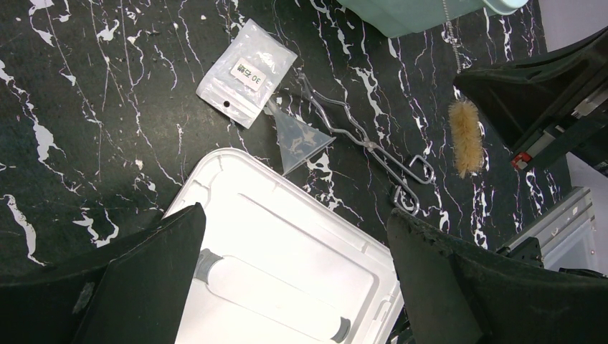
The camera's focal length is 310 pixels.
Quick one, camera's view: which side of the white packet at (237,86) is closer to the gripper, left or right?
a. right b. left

a

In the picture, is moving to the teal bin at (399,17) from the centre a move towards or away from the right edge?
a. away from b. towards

b

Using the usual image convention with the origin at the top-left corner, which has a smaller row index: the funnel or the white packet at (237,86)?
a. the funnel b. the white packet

b

